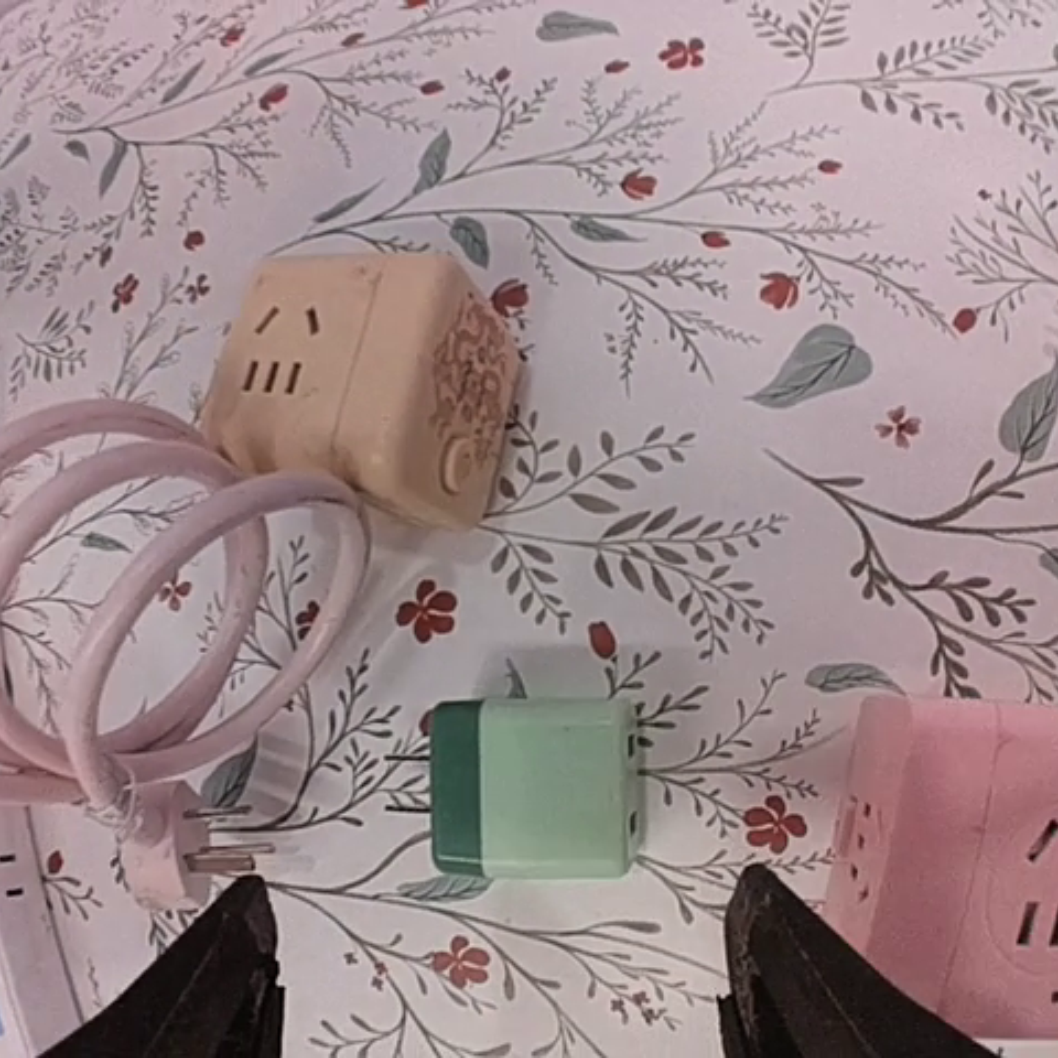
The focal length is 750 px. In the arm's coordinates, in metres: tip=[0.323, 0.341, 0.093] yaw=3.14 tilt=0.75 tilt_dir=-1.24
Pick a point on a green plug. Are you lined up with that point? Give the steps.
Green plug: at (532, 787)
Spot straight below the gripper: (583, 844)
Offset right in the image ≈ -0.010 m
Offset up in the image ≈ 0.013 m
Image right, in the arm's axes = (cos(yaw), sin(yaw)) = (cos(3.14), sin(3.14)) = (-1.000, 0.002)
Image up, in the arm's axes = (-sin(yaw), cos(yaw)) = (-0.002, -1.000)
Move = offset right × image right + offset up × image up = -0.010 × (-1.000, 0.002) + 0.013 × (-0.002, -1.000) = (0.010, -0.013) m
New position = tip + move = (0.323, 0.341) + (0.010, -0.013) = (0.333, 0.328) m
Length of the move = √(0.010² + (-0.013)²) = 0.016 m
Lined up (within 0.02 m)? 0.016 < 0.02, so yes
